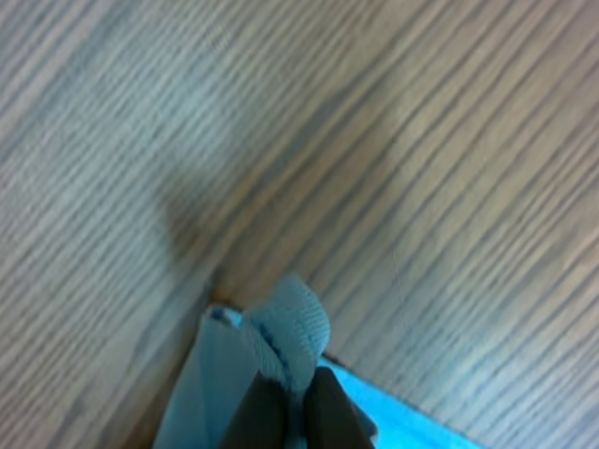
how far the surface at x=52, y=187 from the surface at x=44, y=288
4.1 cm
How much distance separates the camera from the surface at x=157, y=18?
17.9 cm
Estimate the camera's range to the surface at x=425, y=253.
20.5 cm
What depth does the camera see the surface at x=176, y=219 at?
19.2 cm
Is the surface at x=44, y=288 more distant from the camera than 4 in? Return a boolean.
true
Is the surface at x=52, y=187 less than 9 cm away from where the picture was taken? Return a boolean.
false
